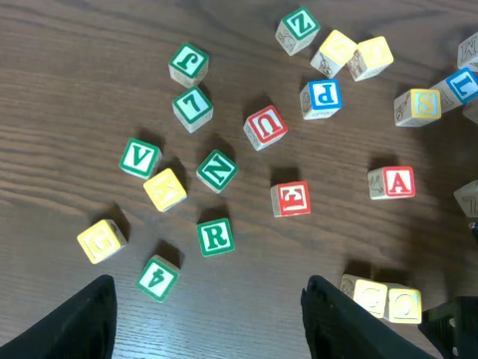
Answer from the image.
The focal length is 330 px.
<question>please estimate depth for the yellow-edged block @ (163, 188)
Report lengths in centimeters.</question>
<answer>30.0 cm</answer>
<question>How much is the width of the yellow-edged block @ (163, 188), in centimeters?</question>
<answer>2.9 cm</answer>
